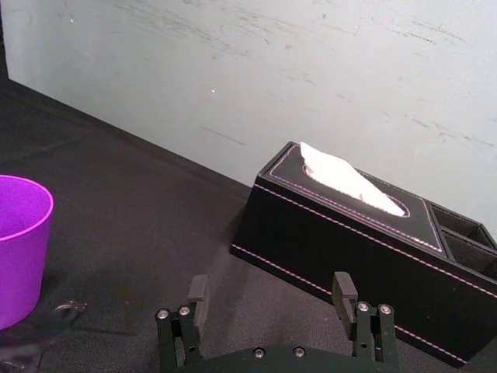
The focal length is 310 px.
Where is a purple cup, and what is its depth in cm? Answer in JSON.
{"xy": [20, 249], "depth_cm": 16.4}
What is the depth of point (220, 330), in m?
0.237
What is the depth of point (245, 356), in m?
0.116
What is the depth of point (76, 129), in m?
0.432
